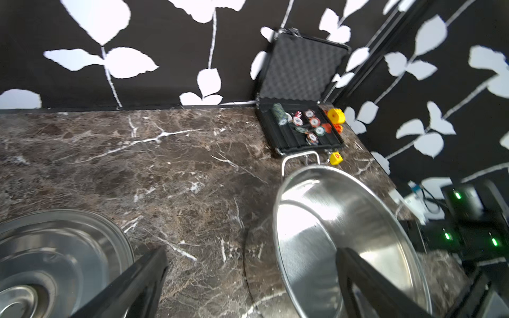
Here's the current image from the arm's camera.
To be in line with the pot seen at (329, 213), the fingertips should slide 7.5 in to the right.
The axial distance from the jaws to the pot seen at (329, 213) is 10.2 in.
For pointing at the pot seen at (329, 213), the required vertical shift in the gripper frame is down.
